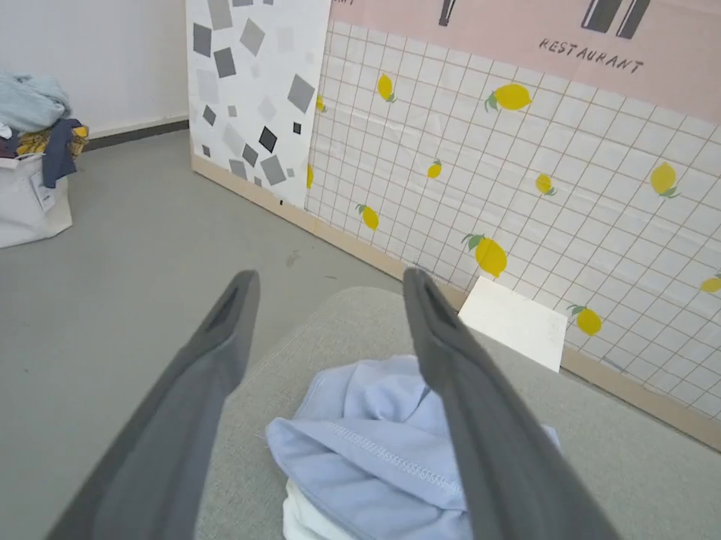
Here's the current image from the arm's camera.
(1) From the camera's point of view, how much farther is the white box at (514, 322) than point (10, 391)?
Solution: 259 millimetres.
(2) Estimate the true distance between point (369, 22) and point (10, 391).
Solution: 1083 millimetres.
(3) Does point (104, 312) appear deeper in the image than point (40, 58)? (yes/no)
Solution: No.
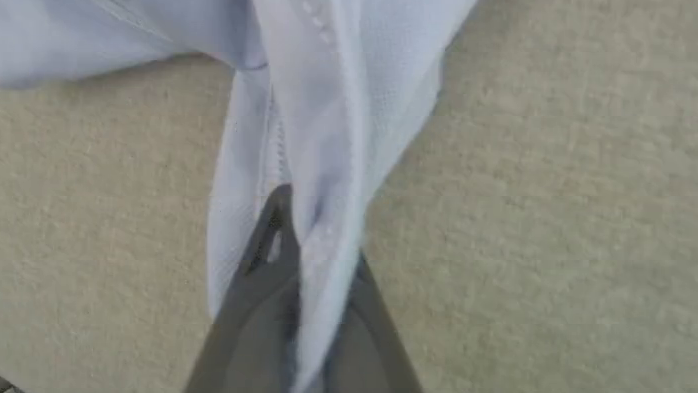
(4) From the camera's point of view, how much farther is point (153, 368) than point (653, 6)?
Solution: 38 millimetres.
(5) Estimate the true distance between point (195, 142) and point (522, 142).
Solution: 97 millimetres.
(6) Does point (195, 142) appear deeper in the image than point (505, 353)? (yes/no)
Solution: Yes.
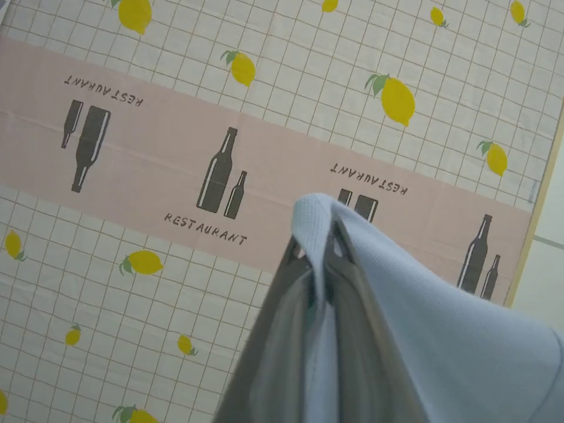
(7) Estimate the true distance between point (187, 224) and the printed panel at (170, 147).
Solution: 174 millimetres.
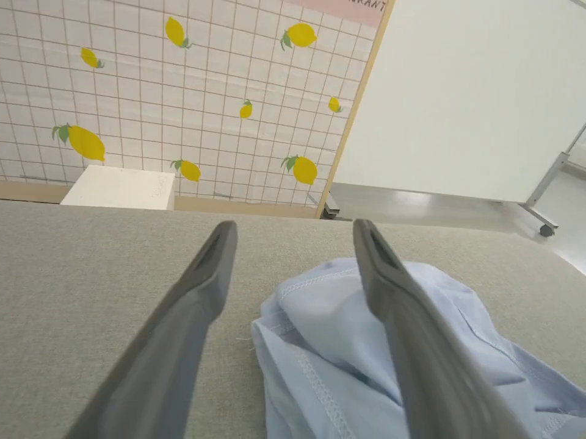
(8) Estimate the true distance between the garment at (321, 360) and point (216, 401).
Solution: 76 millimetres.
